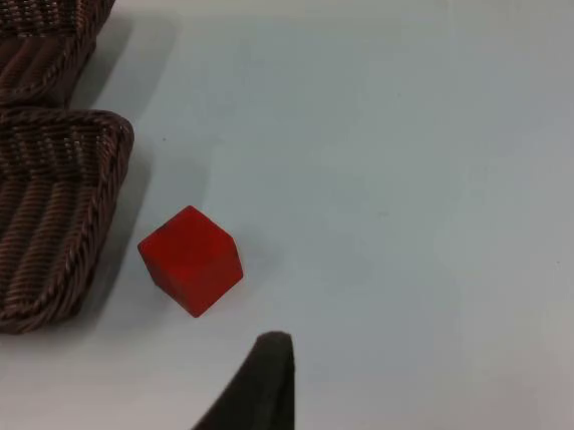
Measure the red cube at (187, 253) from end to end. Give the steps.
Physical span ≈ 6.5 cm
Opposite edges: (162, 226), (223, 293)
Apparent span = √((223 − 162)² + (293 − 226)²) = 91 px
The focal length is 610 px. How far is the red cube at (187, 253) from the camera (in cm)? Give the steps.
Distance from the camera = focal length × physical span ÷ apparent span = 610 × 6.5 ÷ 91 = 43.6 cm
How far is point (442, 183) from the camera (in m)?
0.511
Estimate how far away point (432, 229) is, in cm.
48.1
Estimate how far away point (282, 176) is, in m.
0.524
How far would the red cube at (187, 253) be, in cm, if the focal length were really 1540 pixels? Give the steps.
Distance from the camera = focal length × physical span ÷ apparent span = 1540 × 6.5 ÷ 91 = 110.0 cm
